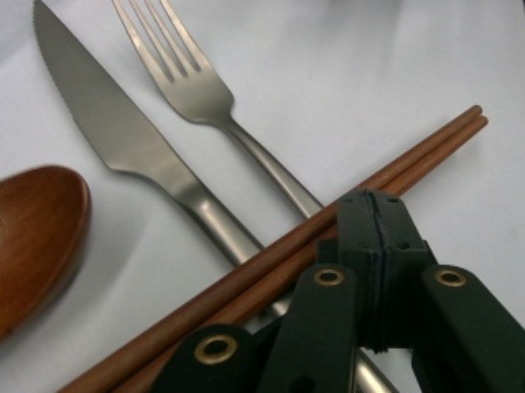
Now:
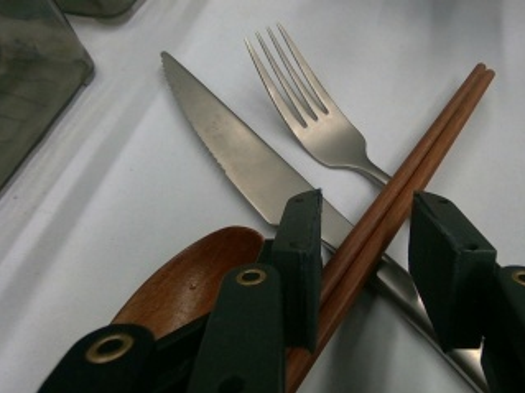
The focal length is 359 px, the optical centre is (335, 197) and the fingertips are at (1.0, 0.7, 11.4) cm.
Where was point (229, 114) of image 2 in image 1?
[93, 63]
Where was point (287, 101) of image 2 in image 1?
[154, 54]
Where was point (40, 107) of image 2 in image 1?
out of view
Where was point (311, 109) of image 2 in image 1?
[181, 65]
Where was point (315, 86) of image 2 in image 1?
[187, 42]
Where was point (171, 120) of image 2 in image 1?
[34, 67]
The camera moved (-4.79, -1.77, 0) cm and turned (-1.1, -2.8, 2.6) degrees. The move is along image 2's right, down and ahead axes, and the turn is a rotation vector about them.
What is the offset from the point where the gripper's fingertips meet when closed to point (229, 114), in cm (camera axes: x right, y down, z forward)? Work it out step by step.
Match in image 1: (93, 63)
Lens distortion: small
Corrected for the turn = (93, 63) rotated by (1.1, 2.8, -2.6) degrees = (110, 70)
Disparity in x = 110 - 229 = -119 px
Pixels from centre = 110 - 335 = -225 px
Depth = (focal length * move right - pixels from centre * move ahead) / disparity = (359 * (-4.79) - (-225) * 0) / (-119) = (-1719.61 - 0) / (-119) = -1719.61 / (-119) = 14.5 cm
Right of the camera = (x - centre x) * depth / focal length = (229 - 335) * 14.5 / 359 = -4.3 cm
Down from the camera = (y - centre y) * depth / focal length = (114 - 197) * 14.5 / 359 = -3.4 cm
Offset = (right, down, depth) - fingertips = (-4.3, -3.4, 14.5) - (1.0, 0.7, 11.4) = (-5.3, -4.1, 3.1) cm
Is that point where the fingertips would close? no
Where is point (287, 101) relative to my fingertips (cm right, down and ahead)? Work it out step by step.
Match in image 1: (154, 54)
Lens distortion: small
Corrected for the turn = (154, 54) rotated by (1.1, 2.8, -2.6) degrees = (168, 57)
Disparity in x = 168 - 287 = -119 px
Pixels from centre = 168 - 335 = -167 px
Depth = (focal length * move right - pixels from centre * move ahead) / disparity = (359 * (-4.79) - (-167) * 0) / (-119) = (-1719.61 - 0) / (-119) = -1719.61 / (-119) = 14.5 cm
Right of the camera = (x - centre x) * depth / focal length = (287 - 335) * 14.5 / 359 = -1.9 cm
Down from the camera = (y - centre y) * depth / focal length = (101 - 197) * 14.5 / 359 = -3.9 cm
Offset = (right, down, depth) - fingertips = (-1.9, -3.9, 14.5) - (1.0, 0.7, 11.4) = (-2.9, -4.6, 3.1) cm
Is that point where the fingertips would close? no
